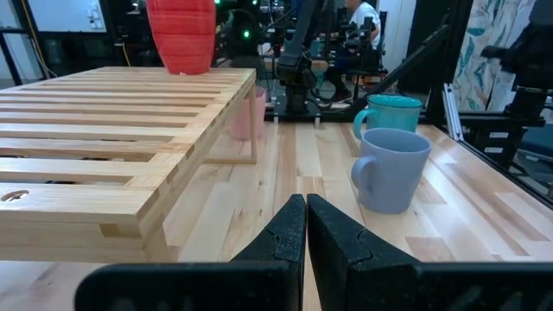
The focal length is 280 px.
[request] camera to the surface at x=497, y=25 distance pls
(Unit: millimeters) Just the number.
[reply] 3255
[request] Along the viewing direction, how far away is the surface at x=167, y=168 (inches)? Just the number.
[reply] 5.5
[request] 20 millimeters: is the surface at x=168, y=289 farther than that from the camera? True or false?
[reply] true
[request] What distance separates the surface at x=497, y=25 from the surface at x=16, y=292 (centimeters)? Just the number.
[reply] 444.9
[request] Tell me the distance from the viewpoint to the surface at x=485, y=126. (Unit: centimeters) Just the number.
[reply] 76.4
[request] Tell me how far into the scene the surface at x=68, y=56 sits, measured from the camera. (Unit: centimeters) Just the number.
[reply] 480.2
